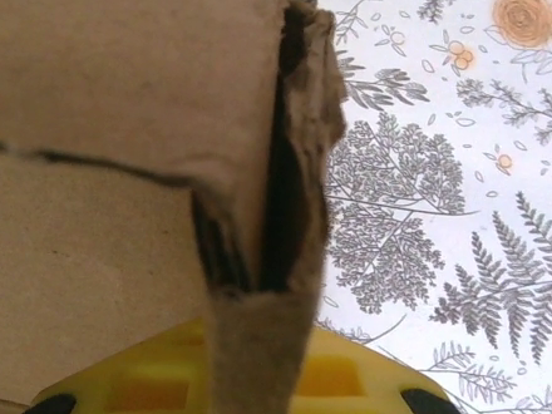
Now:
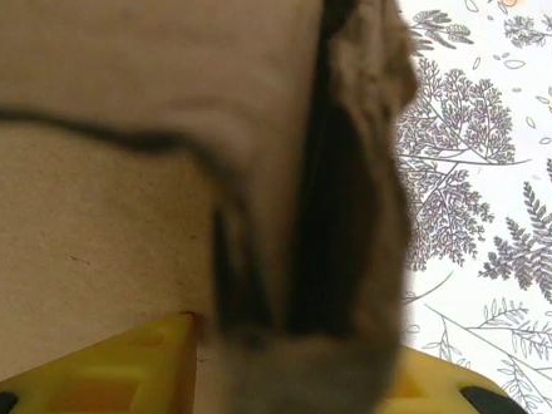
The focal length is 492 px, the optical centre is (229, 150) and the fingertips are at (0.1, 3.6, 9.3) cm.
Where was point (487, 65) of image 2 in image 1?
[441, 122]
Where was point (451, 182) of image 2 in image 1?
[405, 229]
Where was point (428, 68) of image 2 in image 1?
[387, 121]
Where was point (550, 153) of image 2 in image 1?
[496, 206]
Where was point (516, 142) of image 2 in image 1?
[465, 194]
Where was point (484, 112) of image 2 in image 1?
[438, 165]
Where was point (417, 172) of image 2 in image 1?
[375, 218]
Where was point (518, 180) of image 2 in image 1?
[467, 229]
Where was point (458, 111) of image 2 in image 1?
[414, 162]
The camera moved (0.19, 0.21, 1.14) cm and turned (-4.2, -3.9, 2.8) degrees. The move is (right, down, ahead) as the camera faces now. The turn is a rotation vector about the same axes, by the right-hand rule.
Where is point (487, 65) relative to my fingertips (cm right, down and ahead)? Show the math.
Same point in image 1: (441, 122)
Lens distortion: small
Without the rotation = (441, 122) rotated by (4.2, 3.9, -2.8) degrees = (481, 72)
Shift in y = 72 - 65 = 7 px, too small to triangulate
Depth ~ 25.8 cm
Right of the camera ~ 13.7 cm
Down from the camera ~ -4.5 cm
From the fingertips = (right, down, depth) - fingertips = (13.7, -4.5, 25.8) - (0.1, 3.6, 9.3) = (13.6, -8.1, 16.5) cm
Between the fingers? no
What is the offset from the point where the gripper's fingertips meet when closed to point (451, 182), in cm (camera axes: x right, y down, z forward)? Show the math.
Same point in image 1: (405, 229)
Lens distortion: small
Without the rotation = (405, 229) rotated by (4.2, 3.9, -2.8) degrees = (445, 184)
Shift in x = 445 - 451 = -6 px, too small to triangulate
Depth ~ 25.0 cm
Right of the camera = (x - centre x) * depth / focal length = (451 - 229) * 25.0 / 492 = 11.3 cm
Down from the camera = (y - centre y) * depth / focal length = (182 - 150) * 25.0 / 492 = 1.6 cm
From the fingertips = (right, down, depth) - fingertips = (11.3, 1.6, 25.0) - (0.1, 3.6, 9.3) = (11.2, -2.0, 15.7) cm
Between the fingers? no
